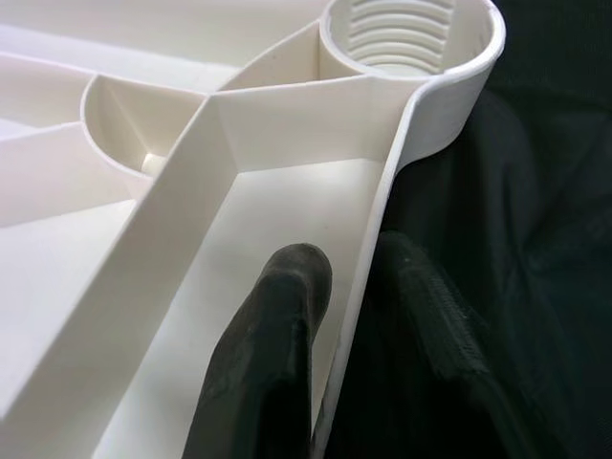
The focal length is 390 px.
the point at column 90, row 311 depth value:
3.8 inches
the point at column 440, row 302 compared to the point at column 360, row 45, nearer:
the point at column 440, row 302
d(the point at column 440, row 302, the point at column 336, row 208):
3.1 inches
